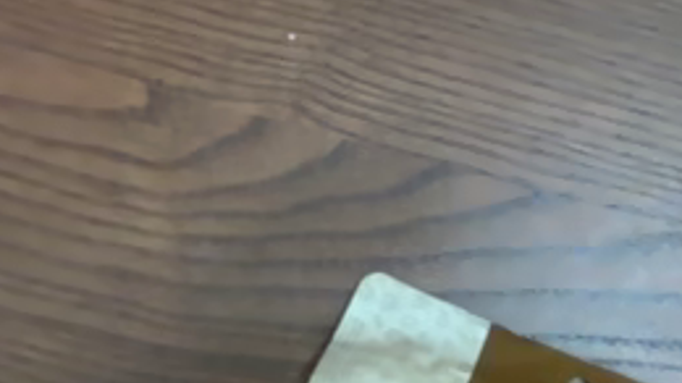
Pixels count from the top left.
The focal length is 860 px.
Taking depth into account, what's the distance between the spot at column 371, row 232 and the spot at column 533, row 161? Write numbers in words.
Fifty-nine millimetres.
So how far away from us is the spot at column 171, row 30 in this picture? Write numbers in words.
Three hundred six millimetres.
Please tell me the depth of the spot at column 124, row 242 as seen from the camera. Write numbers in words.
Two hundred ninety-two millimetres.
